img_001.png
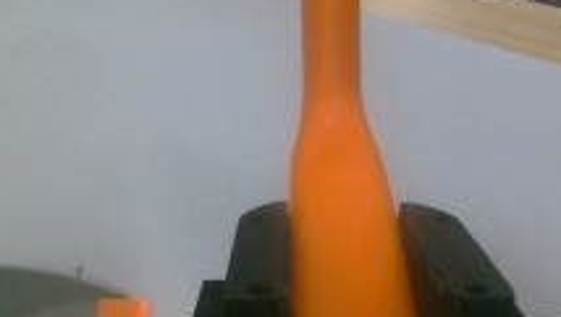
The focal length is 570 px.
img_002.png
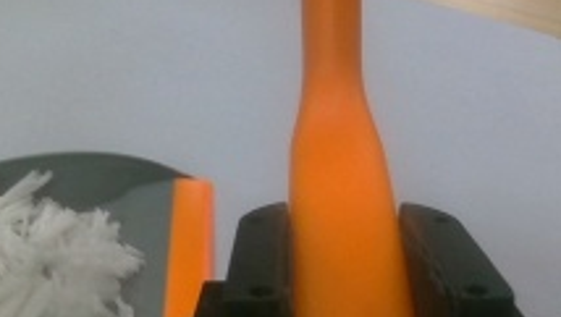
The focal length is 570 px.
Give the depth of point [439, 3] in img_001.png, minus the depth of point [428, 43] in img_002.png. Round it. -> 5 cm
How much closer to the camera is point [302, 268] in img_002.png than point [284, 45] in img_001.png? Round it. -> 22 cm
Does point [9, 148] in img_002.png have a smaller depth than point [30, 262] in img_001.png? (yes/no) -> no
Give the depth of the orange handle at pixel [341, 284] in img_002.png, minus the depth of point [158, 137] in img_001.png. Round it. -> -17 cm
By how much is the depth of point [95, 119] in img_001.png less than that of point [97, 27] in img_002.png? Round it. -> 12 cm
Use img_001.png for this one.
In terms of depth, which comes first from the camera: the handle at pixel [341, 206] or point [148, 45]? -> the handle at pixel [341, 206]
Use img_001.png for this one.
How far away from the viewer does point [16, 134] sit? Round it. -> 28 cm
